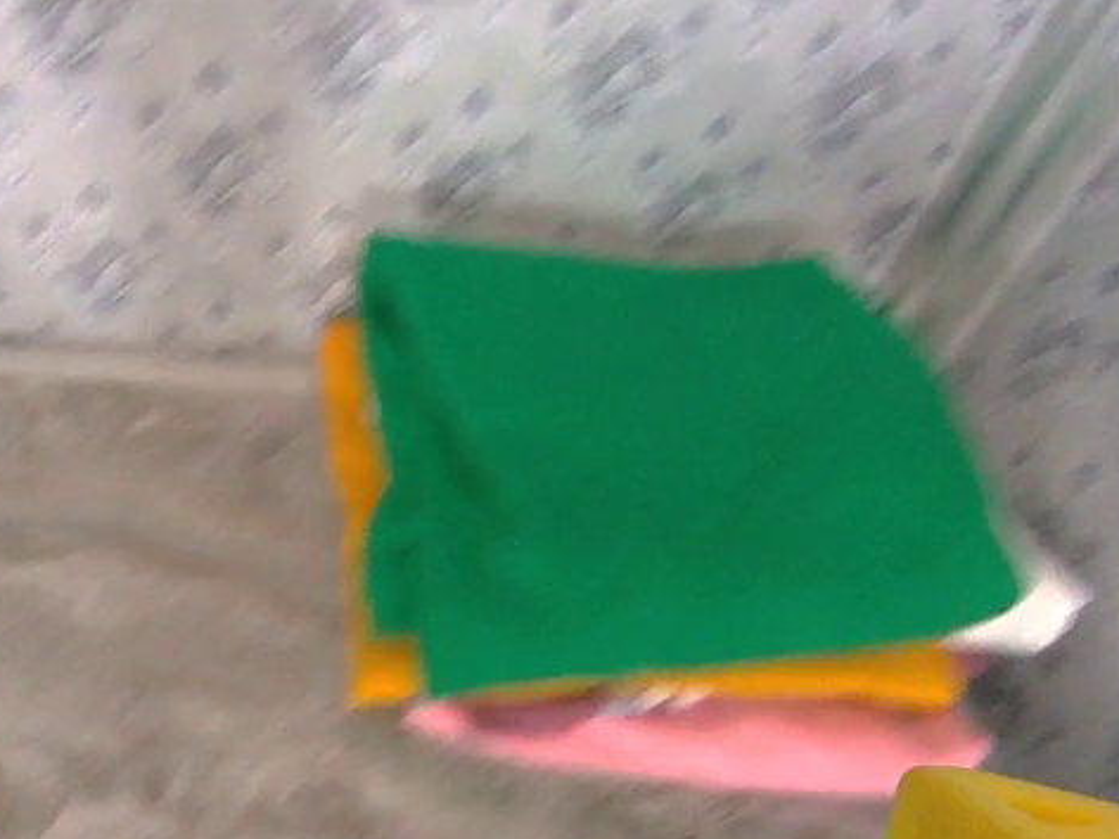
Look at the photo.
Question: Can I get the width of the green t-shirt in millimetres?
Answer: 220 mm

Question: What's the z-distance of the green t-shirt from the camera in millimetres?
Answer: 348 mm

